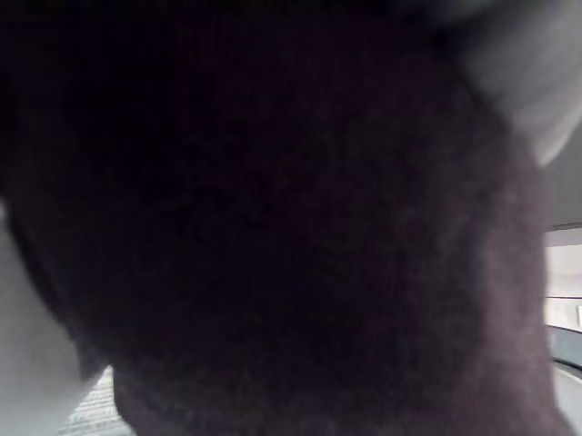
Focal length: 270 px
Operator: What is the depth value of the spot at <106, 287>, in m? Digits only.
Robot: 0.058
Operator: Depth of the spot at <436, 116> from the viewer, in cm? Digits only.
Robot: 6.5
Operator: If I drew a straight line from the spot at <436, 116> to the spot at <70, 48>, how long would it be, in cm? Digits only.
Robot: 7.9
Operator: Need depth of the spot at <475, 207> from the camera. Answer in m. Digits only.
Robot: 0.067
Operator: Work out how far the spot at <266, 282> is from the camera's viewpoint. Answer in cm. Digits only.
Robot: 6.0
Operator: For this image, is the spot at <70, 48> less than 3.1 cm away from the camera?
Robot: no
